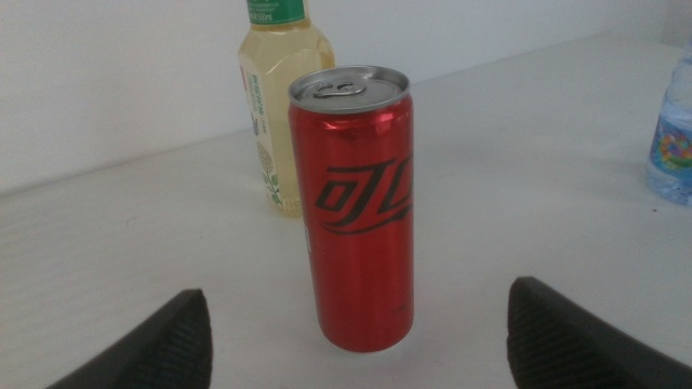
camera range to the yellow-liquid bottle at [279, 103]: 0.342 m.
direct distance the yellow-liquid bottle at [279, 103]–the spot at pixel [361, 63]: 0.277 m.
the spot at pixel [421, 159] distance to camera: 0.478 m.
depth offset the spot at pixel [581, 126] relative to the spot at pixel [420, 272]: 0.183 m.
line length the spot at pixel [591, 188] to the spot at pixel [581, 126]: 0.134 m.
